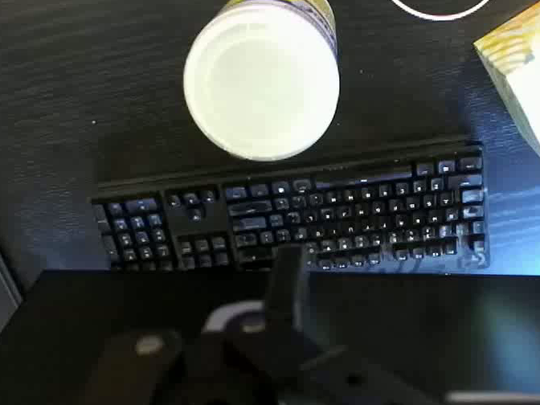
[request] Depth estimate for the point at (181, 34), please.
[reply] roughly 0.610 m
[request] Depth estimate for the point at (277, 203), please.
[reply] roughly 0.643 m
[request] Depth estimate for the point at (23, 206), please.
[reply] roughly 0.714 m
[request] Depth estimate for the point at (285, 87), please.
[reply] roughly 0.411 m
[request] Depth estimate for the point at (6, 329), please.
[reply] roughly 0.592 m
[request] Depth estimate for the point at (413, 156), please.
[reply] roughly 0.633 m
